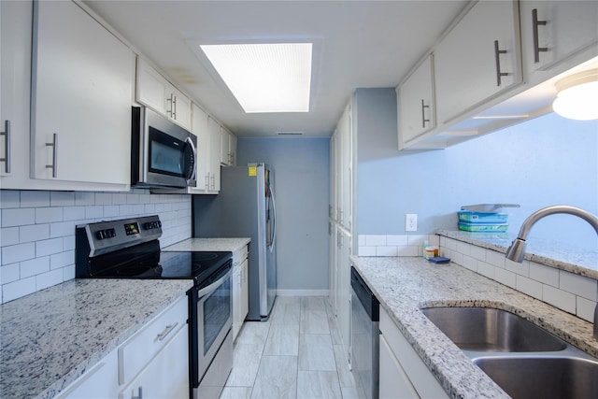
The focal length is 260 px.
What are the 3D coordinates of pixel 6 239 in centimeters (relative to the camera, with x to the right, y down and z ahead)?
(-121, 17, 109)

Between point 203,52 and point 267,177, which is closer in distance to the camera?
point 203,52

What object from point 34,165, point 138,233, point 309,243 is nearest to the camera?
point 34,165

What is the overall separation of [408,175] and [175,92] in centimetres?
179

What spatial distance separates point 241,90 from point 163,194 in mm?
1142

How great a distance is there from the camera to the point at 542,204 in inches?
76.1

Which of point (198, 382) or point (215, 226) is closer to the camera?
point (198, 382)

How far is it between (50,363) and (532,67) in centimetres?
164

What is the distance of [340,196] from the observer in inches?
105

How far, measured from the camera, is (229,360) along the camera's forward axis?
2.03 meters

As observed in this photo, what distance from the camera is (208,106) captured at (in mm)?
2387

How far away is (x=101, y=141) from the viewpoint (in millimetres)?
1205

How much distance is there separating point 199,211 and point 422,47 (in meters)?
2.49

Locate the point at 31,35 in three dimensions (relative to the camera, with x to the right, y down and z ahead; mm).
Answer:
(-924, -564, 914)

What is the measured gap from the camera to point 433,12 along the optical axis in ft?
3.87

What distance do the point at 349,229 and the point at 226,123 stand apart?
1.87 m

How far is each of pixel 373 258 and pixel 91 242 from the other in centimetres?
174

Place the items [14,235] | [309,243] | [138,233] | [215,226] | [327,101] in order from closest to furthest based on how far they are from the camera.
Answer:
[14,235], [138,233], [327,101], [215,226], [309,243]

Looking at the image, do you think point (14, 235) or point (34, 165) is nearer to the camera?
point (34, 165)

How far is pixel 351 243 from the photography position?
204cm

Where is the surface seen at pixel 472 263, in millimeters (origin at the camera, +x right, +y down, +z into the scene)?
(1039, 387, 1587)

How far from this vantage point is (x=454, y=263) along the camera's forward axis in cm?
175

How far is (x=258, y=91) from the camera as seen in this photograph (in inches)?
83.7
